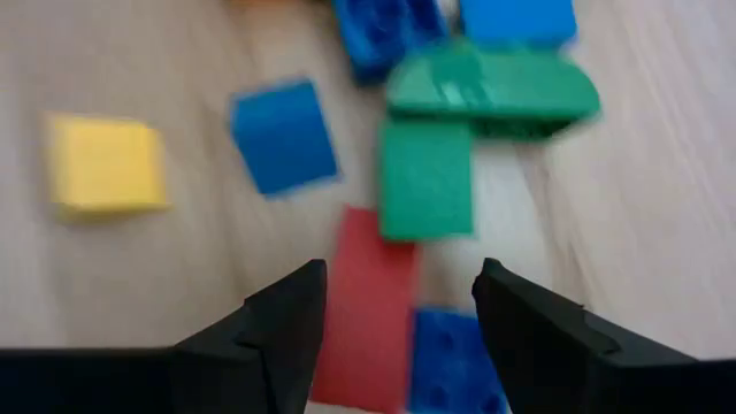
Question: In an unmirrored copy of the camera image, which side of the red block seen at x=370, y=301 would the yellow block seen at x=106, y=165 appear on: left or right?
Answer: Left.

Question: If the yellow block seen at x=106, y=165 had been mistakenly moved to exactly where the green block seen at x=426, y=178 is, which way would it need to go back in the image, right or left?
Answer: Left.

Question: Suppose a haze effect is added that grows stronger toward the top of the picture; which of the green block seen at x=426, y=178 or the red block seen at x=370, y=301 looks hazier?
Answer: The green block.

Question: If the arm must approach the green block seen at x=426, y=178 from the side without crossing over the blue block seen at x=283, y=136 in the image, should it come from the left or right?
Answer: Right.

